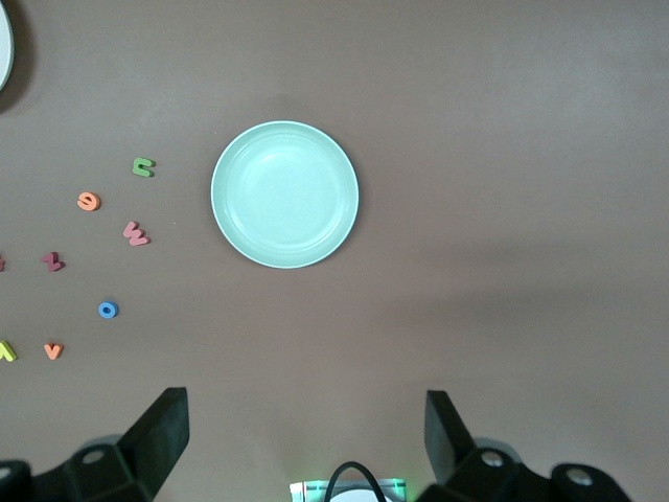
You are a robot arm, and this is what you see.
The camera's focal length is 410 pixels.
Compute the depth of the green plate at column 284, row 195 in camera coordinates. roughly 566 millimeters
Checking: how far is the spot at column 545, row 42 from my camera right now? roughly 528 millimeters
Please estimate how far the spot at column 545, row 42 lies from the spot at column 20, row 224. roughly 769 millimeters
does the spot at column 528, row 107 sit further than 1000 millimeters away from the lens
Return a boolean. false
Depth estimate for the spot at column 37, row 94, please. roughly 536 millimeters
